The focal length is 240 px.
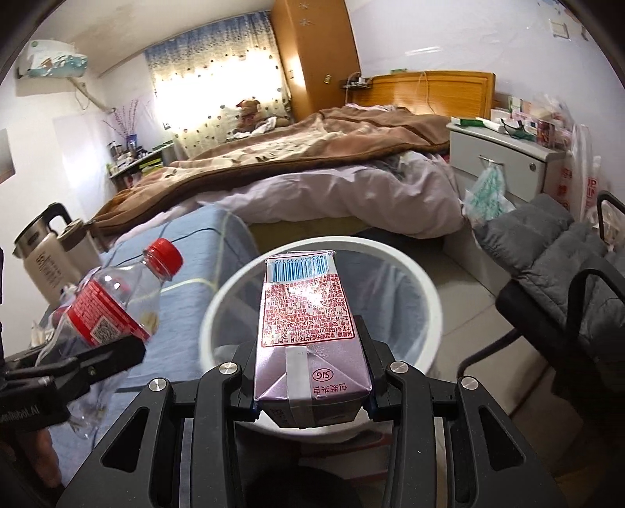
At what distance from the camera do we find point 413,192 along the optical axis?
716mm

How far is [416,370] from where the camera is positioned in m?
0.07

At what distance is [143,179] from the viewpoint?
55.66 inches

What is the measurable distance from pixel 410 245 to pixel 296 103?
78.58 inches

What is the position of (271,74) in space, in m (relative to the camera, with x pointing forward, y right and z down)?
(2.040, -0.436, -2.102)

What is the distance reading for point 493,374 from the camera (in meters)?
0.52

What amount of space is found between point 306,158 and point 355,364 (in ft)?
2.33

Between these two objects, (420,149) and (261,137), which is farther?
(261,137)

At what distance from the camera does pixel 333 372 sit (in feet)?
0.23

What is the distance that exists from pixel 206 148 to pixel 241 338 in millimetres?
2705

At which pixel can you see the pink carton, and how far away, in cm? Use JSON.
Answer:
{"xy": [309, 332], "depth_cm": 8.2}

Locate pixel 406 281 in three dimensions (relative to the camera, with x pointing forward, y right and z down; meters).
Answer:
(0.252, 0.106, 0.021)

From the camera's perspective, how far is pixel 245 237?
56.8 centimetres

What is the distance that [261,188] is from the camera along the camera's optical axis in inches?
25.82

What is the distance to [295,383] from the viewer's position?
69 millimetres

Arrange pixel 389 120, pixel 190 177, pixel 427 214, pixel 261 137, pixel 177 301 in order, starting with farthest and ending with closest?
pixel 261 137, pixel 389 120, pixel 427 214, pixel 190 177, pixel 177 301

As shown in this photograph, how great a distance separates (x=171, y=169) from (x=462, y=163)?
180.4 cm

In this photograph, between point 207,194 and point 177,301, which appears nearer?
point 177,301
